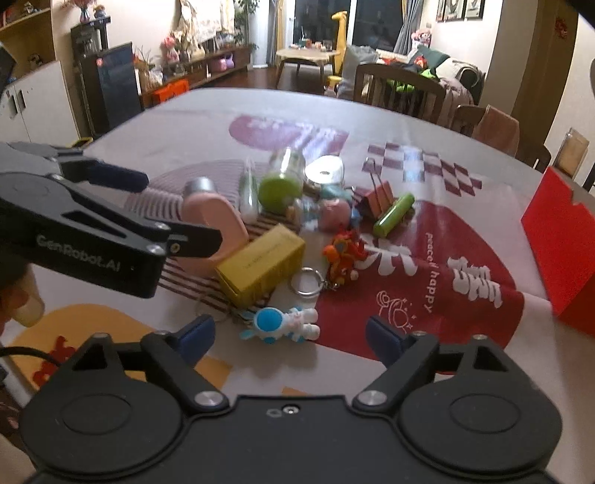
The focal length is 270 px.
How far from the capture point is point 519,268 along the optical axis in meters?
0.263

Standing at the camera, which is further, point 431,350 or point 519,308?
point 519,308

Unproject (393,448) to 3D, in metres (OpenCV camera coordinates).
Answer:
(0.019, 0.037, 0.041)

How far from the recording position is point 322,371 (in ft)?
0.619

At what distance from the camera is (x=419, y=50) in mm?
2781

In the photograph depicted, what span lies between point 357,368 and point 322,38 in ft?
15.784

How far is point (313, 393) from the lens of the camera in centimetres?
17.7

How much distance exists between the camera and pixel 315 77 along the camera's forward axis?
325.1 cm

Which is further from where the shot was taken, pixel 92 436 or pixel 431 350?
pixel 431 350

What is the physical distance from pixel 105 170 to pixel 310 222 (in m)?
0.193

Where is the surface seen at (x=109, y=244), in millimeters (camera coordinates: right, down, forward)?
(-62, -3, 81)

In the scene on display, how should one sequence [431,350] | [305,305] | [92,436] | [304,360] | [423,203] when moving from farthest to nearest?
[423,203] > [305,305] > [304,360] > [431,350] > [92,436]

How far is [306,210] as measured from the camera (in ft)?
0.872

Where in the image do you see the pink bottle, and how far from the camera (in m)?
[227, 216], 0.232 m

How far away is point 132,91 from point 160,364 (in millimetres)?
2613

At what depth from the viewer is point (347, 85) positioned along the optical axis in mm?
2130

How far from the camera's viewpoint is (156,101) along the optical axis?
6.817ft

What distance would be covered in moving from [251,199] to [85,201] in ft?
0.630
